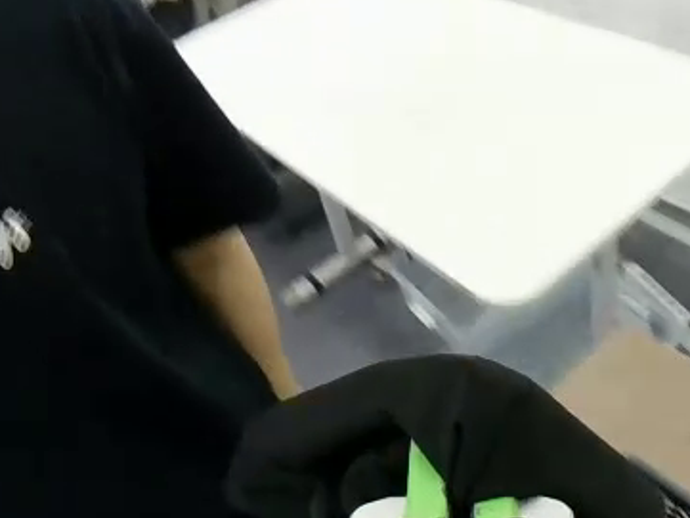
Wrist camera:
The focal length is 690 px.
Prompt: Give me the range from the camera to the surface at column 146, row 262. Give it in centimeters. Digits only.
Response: 50.1

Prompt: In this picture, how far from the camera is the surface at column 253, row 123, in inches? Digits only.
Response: 47.2

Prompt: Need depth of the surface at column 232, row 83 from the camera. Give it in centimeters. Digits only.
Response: 133.9

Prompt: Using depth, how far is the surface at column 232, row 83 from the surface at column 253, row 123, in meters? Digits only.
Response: 0.188

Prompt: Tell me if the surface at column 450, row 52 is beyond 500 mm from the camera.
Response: yes

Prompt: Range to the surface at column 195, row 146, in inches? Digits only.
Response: 20.4

